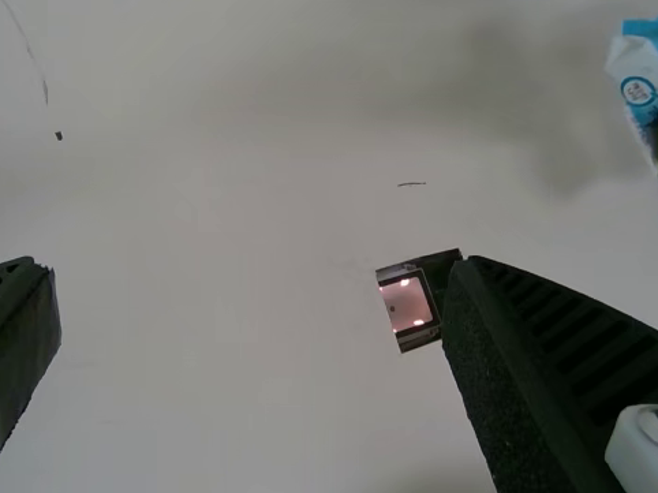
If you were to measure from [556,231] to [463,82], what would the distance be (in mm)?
141

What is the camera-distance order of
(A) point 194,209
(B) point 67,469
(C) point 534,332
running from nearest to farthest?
(C) point 534,332 < (B) point 67,469 < (A) point 194,209

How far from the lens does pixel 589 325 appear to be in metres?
0.093

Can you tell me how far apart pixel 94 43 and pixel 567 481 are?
0.403m

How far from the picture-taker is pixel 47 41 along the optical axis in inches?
14.22

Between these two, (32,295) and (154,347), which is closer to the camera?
(32,295)

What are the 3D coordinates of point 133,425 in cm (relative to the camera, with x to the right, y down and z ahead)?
(-12.1, 11.0, 32.3)

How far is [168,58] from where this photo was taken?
382 millimetres

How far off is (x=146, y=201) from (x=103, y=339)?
0.312ft

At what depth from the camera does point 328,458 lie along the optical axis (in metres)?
0.349

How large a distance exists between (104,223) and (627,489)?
1.107 ft

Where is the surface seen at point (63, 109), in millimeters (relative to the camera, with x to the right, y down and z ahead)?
(-185, -95, 354)

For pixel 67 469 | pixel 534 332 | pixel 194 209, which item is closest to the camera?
pixel 534 332

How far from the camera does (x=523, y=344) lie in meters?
0.089

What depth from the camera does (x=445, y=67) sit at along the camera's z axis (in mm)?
442

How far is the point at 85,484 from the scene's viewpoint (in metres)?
0.309

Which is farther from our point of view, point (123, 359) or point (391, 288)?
point (391, 288)

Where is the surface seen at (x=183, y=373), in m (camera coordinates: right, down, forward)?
(-0.093, 0.081, 0.337)

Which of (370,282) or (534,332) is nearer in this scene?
(534,332)

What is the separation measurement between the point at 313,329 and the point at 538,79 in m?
0.292

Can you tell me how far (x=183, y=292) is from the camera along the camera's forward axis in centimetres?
34.8

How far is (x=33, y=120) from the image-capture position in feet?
1.138

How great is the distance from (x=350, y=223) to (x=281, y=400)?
0.132 meters
